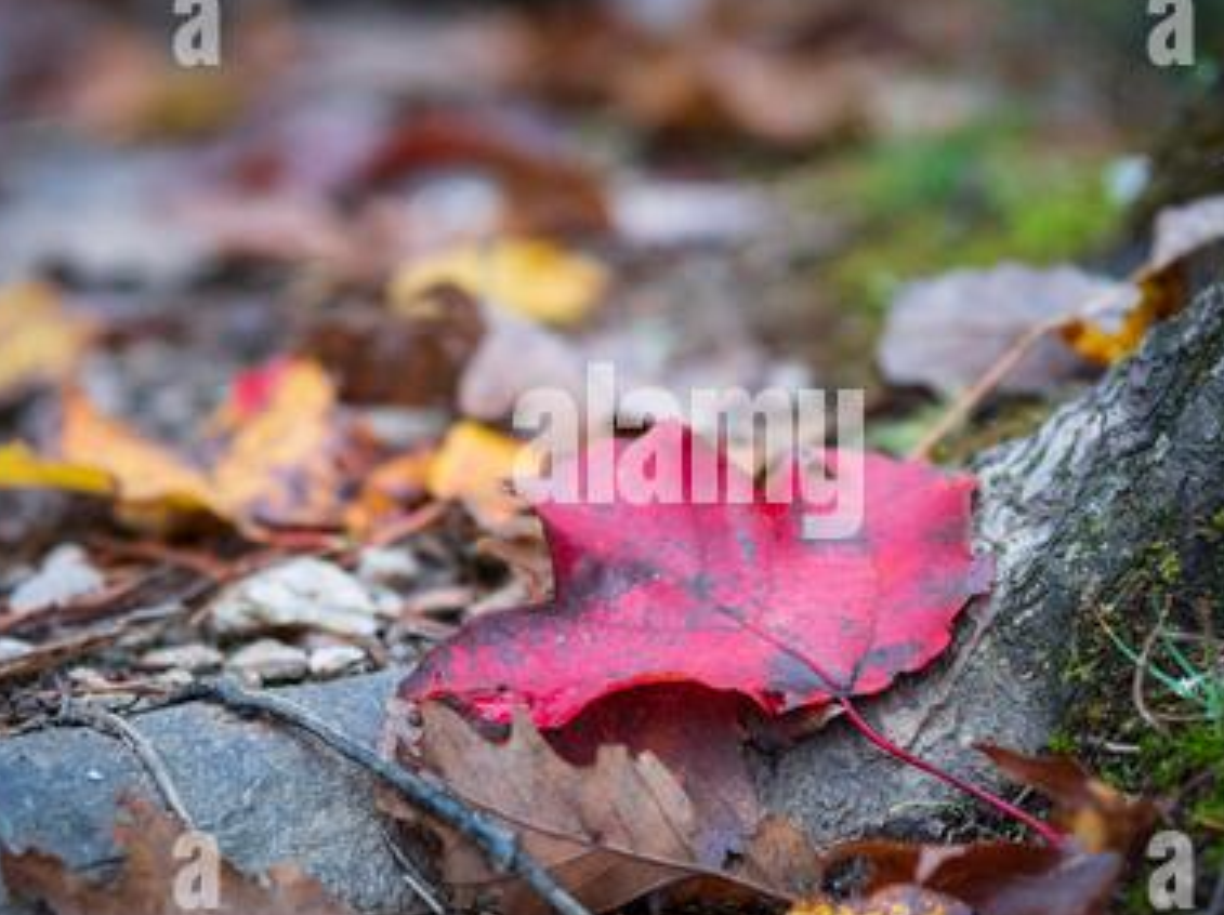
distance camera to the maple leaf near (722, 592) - 14 inches
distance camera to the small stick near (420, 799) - 14 inches
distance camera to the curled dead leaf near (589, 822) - 13 inches
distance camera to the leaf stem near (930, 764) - 14 inches
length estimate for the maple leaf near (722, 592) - 3 inches
